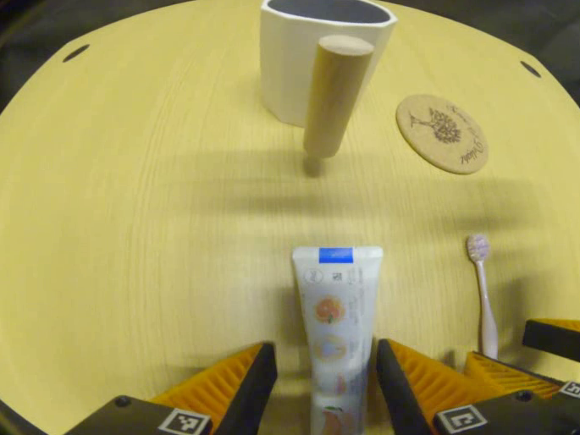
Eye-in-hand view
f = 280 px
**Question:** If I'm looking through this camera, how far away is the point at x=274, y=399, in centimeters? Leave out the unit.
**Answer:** 12.9

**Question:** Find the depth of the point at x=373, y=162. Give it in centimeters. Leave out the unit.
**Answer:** 18.8

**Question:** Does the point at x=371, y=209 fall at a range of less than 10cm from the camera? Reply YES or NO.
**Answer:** NO.

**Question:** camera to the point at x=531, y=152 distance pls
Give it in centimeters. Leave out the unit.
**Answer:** 21.1

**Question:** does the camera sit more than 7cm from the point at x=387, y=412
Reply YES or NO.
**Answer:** YES.

